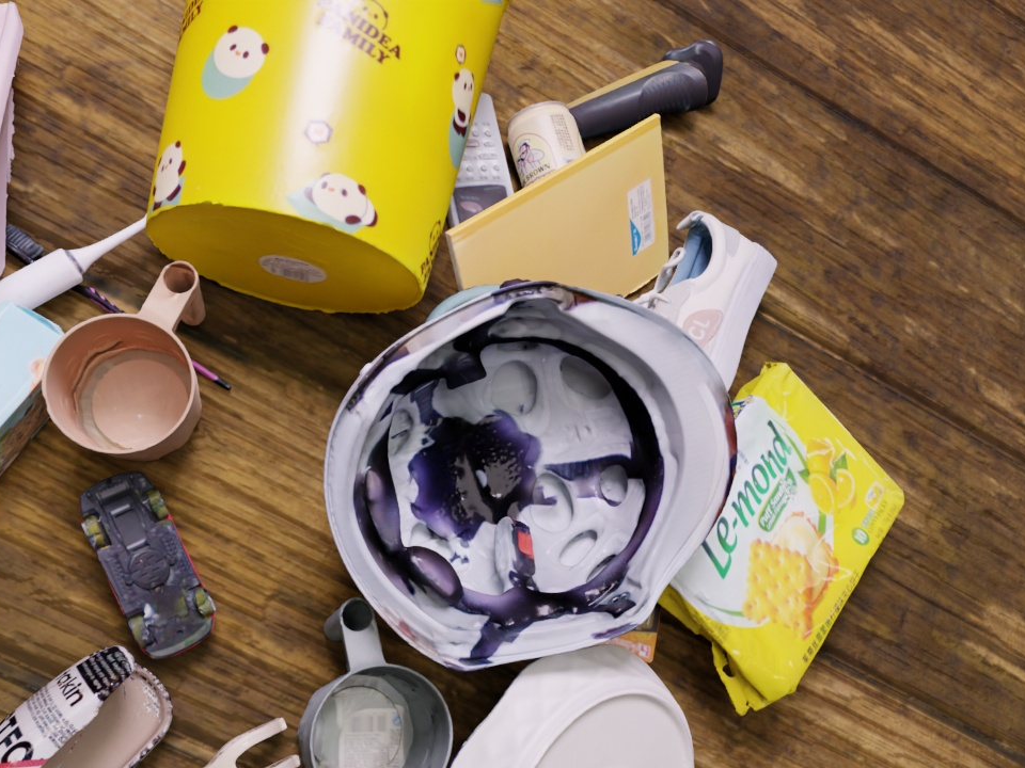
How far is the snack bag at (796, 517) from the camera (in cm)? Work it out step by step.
Edges: (870, 454), (729, 699)
Real span ~ 21.7 cm
Apparent span = sqrt((870 - 729)**2 + (699 - 454)**2) = 283 px
Focal length ~ 980 px
Depth = focal length * real span / apparent span = 980 * 21.7 / 283 = 75.1 cm
